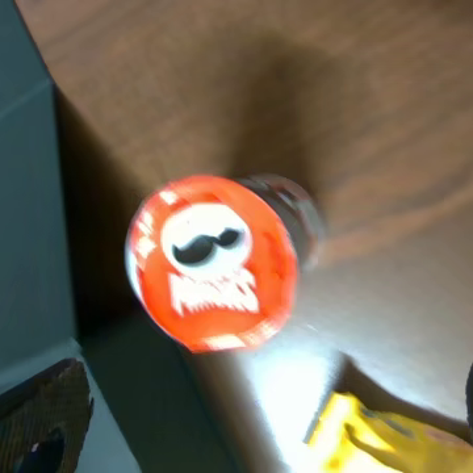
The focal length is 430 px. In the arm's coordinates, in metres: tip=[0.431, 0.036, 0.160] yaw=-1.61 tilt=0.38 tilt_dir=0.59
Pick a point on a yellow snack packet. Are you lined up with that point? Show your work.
Yellow snack packet: pixel (364, 440)
Spot straight below the gripper: (338, 259)
Offset right in the picture ≈ 0.020 m
Offset up in the picture ≈ -0.106 m
Picture right, in the arm's axes = (cos(yaw), sin(yaw)) = (cos(-1.61), sin(-1.61)) = (-0.039, -0.999)
Picture up, in the arm's axes = (-sin(yaw), cos(yaw)) = (0.999, -0.039)
Move = offset right × picture right + offset up × picture up = 0.020 × (-0.039, -0.999) + (-0.106) × (0.999, -0.039) = (-0.107, -0.016) m
Goal = tip + move = (0.431, 0.036) + (-0.107, -0.016) = (0.324, 0.020) m
Length of the move = √((-0.107)² + (-0.016)²) = 0.108 m
Lined up (within 0.02 m)? 0.108 ≥ 0.02, so no
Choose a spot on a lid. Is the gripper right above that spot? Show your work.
Lid: pixel (210, 255)
Spot straight below the gripper: (338, 259)
Offset right in the picture ≈ -0.041 m
Offset up in the picture ≈ 0.018 m
Picture right, in the arm's axes = (cos(yaw), sin(yaw)) = (cos(-1.61), sin(-1.61)) = (-0.039, -0.999)
Picture up, in the arm's axes = (-sin(yaw), cos(yaw)) = (0.999, -0.039)
Move = offset right × picture right + offset up × picture up = -0.041 × (-0.039, -0.999) + 0.018 × (0.999, -0.039) = (0.020, 0.040) m
Goal = tip + move = (0.431, 0.036) + (0.020, 0.040) = (0.451, 0.076) m
Length of the move = √(0.020² + 0.040²) = 0.045 m
Lined up (within 0.02 m)? 0.045 ≥ 0.02, so no
